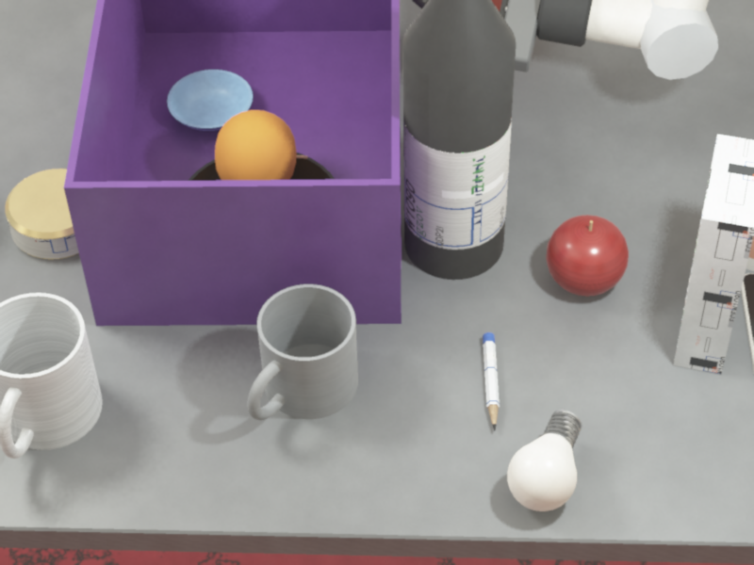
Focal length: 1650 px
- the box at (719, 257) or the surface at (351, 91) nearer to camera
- the box at (719, 257)
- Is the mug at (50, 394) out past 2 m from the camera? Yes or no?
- no
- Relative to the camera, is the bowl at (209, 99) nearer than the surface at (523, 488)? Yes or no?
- no
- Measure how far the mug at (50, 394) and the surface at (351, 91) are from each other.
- 0.47 m
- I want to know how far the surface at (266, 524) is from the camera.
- 1.27 m
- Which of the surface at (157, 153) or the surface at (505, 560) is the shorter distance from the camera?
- the surface at (157, 153)
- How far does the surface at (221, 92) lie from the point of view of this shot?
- 1.58 m
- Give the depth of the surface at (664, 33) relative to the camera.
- 1.38 m
